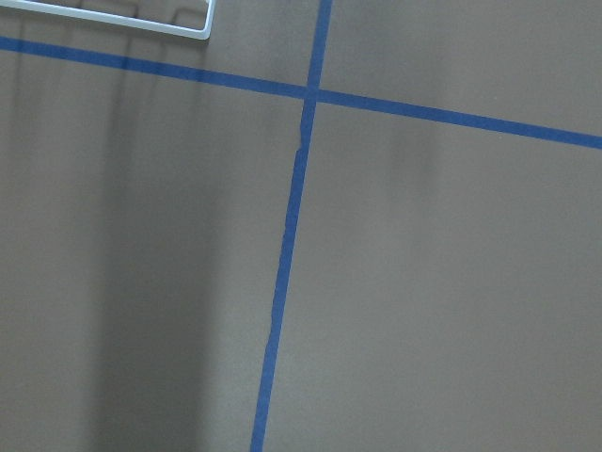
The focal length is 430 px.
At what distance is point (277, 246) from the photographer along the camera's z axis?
35.1 cm

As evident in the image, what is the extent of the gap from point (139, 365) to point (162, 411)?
0.135 ft

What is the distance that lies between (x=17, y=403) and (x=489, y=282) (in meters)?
0.394

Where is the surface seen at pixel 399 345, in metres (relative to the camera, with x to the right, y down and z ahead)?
(0.080, 0.099, 0.358)

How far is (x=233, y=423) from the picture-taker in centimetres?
35.3

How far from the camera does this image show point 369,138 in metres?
0.352

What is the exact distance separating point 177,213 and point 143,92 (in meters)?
0.098

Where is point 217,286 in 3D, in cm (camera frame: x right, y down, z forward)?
(-6.8, 5.0, 34.9)

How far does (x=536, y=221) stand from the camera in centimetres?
36.1

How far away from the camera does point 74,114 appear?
1.113ft

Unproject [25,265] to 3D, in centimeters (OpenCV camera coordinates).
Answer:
(-21.7, 3.2, 34.1)

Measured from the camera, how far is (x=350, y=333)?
1.168ft

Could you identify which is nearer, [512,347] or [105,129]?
[105,129]

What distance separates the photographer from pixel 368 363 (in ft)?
1.173

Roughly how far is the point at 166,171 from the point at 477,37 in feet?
0.898

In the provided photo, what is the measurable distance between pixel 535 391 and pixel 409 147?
231mm

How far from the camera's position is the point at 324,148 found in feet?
1.149

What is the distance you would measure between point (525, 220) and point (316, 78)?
208 millimetres

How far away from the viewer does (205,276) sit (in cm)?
34.8
